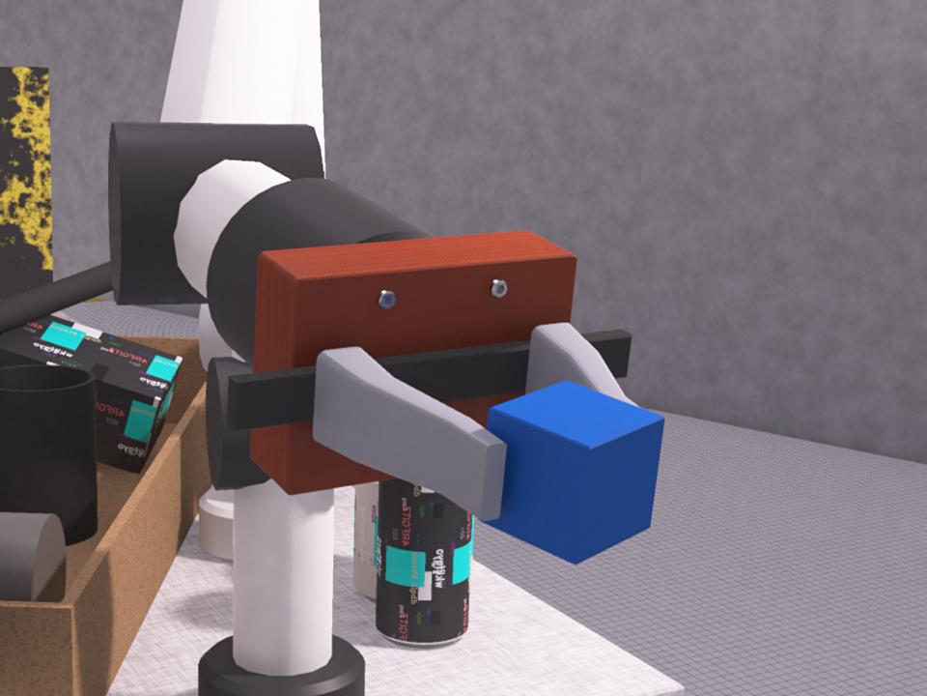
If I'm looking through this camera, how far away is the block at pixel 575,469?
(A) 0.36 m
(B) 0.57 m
(A)
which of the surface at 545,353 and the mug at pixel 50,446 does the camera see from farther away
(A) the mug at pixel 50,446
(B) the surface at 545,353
(A)
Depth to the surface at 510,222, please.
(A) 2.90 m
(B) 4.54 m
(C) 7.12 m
(B)
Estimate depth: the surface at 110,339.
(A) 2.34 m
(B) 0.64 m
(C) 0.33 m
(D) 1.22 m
(D)
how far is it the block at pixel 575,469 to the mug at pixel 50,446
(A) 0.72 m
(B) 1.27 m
(A)
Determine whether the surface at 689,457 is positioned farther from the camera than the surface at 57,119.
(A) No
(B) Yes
(A)
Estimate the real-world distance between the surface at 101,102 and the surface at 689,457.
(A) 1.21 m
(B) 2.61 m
(B)
